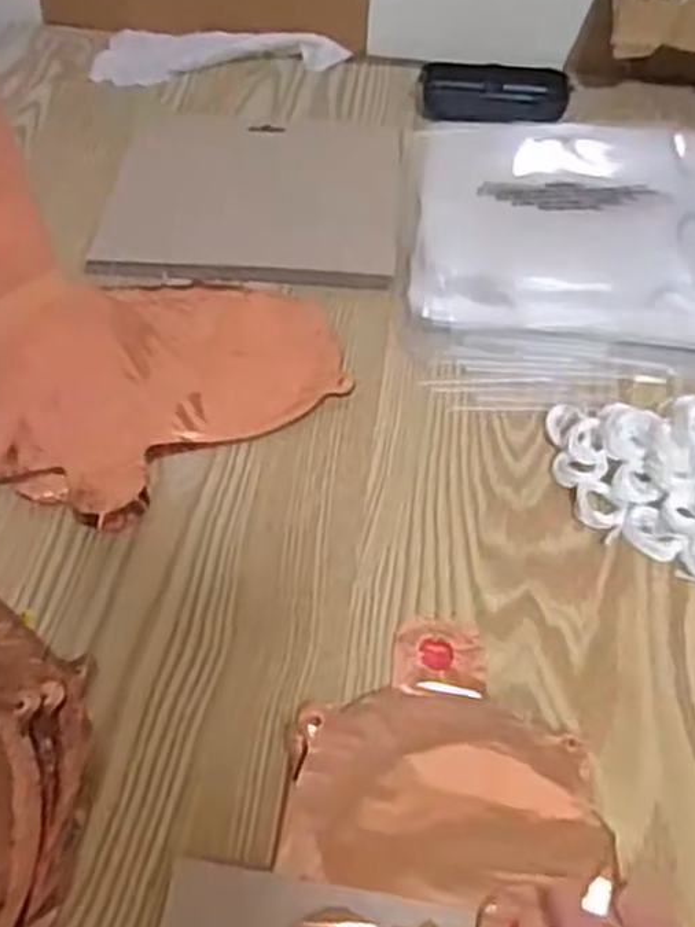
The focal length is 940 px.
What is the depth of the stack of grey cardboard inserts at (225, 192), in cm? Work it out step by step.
Endpoints: (107, 198), (399, 209)
Physical span ≈ 19.5 cm
Apparent span = √((399 − 107)² + (209 − 198)²) = 292 px
Depth = focal length × physical span / apparent span = 940 × 19.5 / 292 = 62.8 cm
